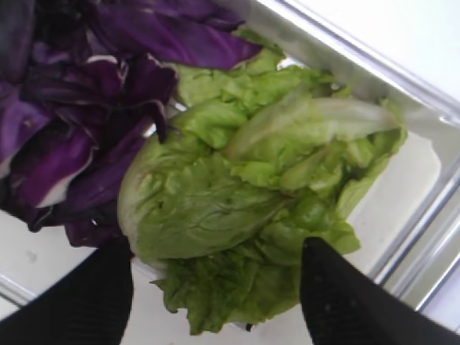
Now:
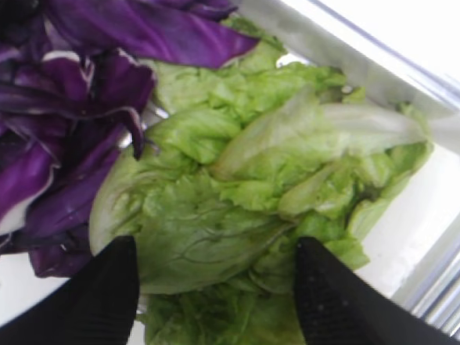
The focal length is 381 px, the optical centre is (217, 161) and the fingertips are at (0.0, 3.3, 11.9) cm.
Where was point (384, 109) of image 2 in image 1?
[365, 102]
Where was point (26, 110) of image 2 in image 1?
[74, 101]
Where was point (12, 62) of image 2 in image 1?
[62, 63]
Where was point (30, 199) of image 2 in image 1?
[71, 175]
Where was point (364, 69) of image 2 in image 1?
[349, 70]
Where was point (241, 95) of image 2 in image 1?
[247, 91]
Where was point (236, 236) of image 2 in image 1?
[243, 209]
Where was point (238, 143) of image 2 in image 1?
[245, 130]
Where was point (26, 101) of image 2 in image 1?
[74, 94]
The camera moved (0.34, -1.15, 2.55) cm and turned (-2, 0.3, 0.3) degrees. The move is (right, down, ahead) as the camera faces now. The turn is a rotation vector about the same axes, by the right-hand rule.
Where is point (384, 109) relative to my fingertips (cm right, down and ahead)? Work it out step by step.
Match in image 1: (365, 102)
Lens distortion: small
With the camera's turn undone = (365, 102) rotated by (2, -0.3, -0.3) degrees = (363, 88)
Disparity in x = 363 − 384 = -21 px
Pixels from centre = 363 − 217 = 146 px
Depth = (focal length × move right − pixels from centre × move ahead) ÷ disparity = (381 × 0.34 − 146 × 2.55) ÷ (-21) = (129.54 − 372.3) ÷ (-21) = -242.76 ÷ (-21) = 11.6 cm
Right of the camera = (x − centre x) × depth ÷ focal length = (384 − 217) × 11.6 ÷ 381 = 5.1 cm
Down from the camera = (y − centre y) × depth ÷ focal length = (109 − 161) × 11.6 ÷ 381 = -1.6 cm
From the fingertips = (right, down, depth) − fingertips = (5.1, -1.6, 11.6) − (0.0, 3.3, 11.9) = (5.1, -4.9, -0.3) cm
Between the fingers? no
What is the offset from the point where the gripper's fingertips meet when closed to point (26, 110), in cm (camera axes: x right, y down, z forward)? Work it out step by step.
Match in image 1: (74, 101)
Lens distortion: small
With the camera's turn undone = (74, 101) rotated by (2, -0.3, -0.3) degrees = (70, 88)
Disparity in x = 70 − 26 = 44 px
Pixels from centre = 70 − 217 = -147 px
Depth = (focal length × move right − pixels from centre × move ahead) ÷ disparity = (381 × 0.34 − (-147) × 2.55) ÷ 44 = (129.54 − (-374.85)) ÷ 44 = 504.39 ÷ 44 = 11.5 cm
Right of the camera = (x − centre x) × depth ÷ focal length = (26 − 217) × 11.5 ÷ 381 = -5.8 cm
Down from the camera = (y − centre y) × depth ÷ focal length = (110 − 161) × 11.5 ÷ 381 = -1.5 cm
From the fingertips = (right, down, depth) − fingertips = (-5.8, -1.5, 11.5) − (0.0, 3.3, 11.9) = (-5.8, -4.8, -0.4) cm
Between the fingers? no
